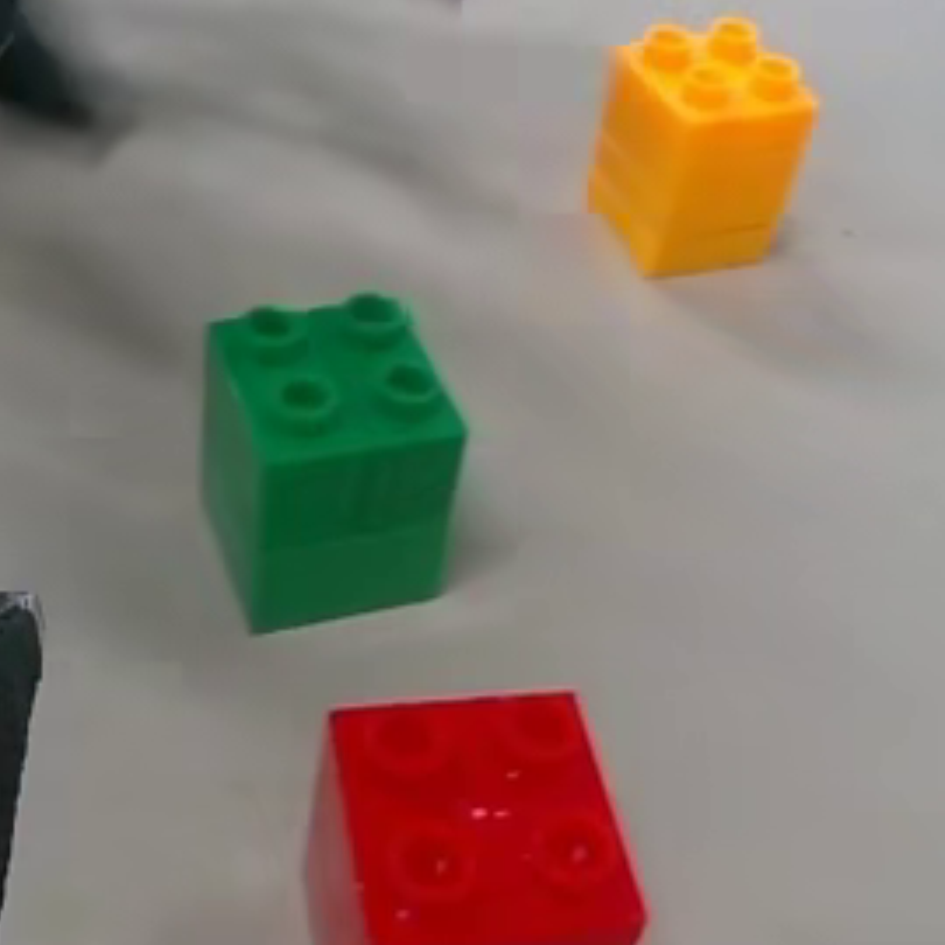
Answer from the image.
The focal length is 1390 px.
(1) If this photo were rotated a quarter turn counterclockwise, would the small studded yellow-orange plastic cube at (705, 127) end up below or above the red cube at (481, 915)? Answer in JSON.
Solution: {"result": "above"}
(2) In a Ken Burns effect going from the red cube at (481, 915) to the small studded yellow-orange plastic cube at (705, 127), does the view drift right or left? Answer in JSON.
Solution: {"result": "right"}
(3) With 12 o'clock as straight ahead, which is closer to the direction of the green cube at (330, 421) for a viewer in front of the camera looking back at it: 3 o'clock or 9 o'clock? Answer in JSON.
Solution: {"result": "3 o'clock"}
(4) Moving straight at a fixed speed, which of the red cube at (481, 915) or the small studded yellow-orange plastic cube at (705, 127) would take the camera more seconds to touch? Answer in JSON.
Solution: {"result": "the small studded yellow-orange plastic cube"}
